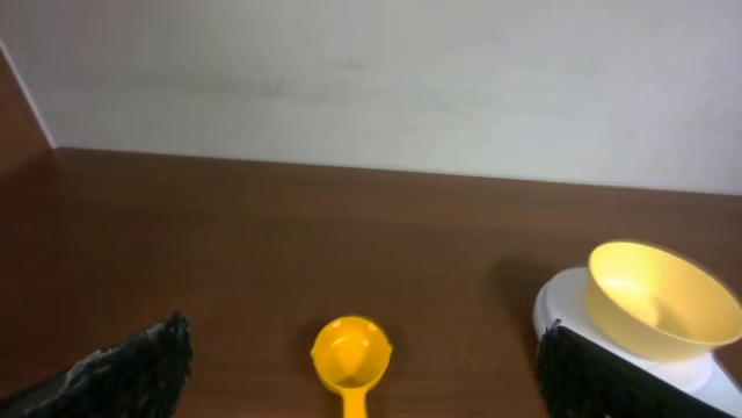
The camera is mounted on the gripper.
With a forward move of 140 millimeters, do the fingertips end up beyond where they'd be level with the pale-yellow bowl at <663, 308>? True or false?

False

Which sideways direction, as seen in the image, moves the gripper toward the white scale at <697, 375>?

Right

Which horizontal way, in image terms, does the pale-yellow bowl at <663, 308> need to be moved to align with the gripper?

Left

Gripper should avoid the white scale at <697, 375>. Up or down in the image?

Up

